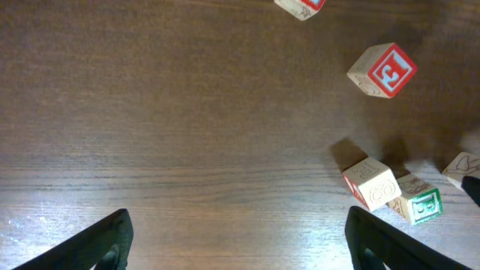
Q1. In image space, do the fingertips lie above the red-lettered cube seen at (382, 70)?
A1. no

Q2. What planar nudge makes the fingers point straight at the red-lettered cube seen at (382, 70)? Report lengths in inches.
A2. 4.2 to the right and 1.4 up

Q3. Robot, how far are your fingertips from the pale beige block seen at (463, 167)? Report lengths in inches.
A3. 10.5

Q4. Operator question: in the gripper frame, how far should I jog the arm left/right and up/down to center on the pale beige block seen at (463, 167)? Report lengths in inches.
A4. 8.8 to the right and 2.5 down

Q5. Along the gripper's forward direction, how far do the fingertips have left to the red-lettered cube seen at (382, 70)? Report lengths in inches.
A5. 4.5

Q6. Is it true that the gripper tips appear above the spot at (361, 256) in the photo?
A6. yes

